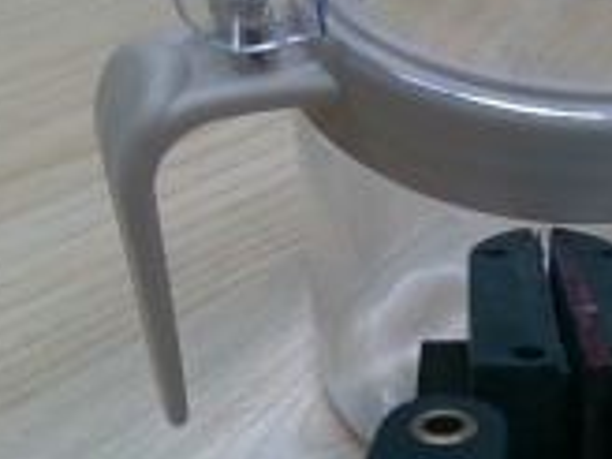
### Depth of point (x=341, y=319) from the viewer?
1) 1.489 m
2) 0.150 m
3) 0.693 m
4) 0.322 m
2

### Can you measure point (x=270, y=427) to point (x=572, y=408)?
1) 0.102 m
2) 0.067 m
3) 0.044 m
1

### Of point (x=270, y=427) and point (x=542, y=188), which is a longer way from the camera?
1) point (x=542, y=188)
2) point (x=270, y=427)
2

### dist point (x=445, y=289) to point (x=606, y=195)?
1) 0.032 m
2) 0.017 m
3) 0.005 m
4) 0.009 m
1

